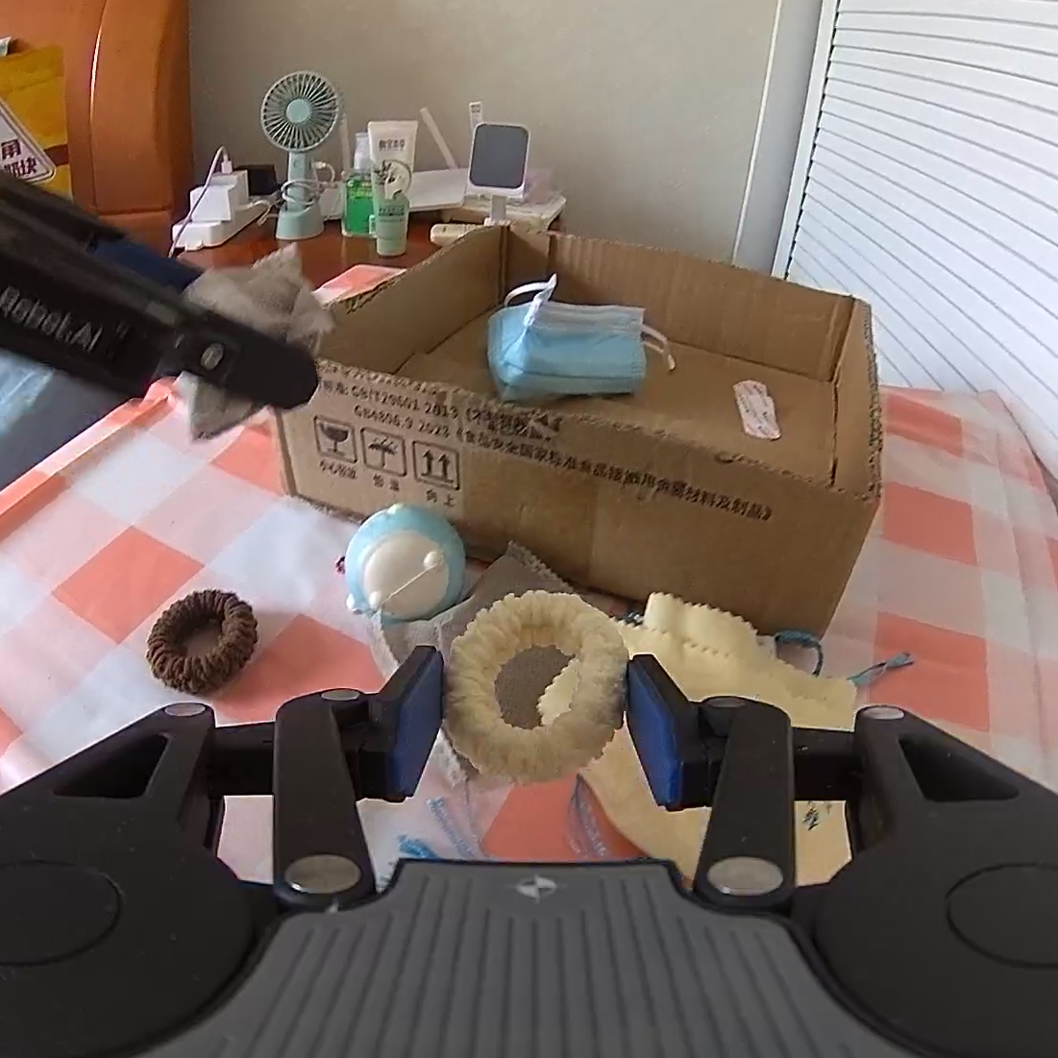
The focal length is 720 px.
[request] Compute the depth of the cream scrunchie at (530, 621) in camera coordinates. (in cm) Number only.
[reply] 15.9
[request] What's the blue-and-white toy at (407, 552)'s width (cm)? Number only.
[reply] 4.3
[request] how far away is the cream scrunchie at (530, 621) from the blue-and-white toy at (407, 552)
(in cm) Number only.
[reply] 9.6
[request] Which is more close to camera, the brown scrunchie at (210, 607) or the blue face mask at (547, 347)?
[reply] brown scrunchie
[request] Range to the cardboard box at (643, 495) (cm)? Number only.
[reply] 25.0
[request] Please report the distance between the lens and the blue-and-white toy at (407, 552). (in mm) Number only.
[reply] 244
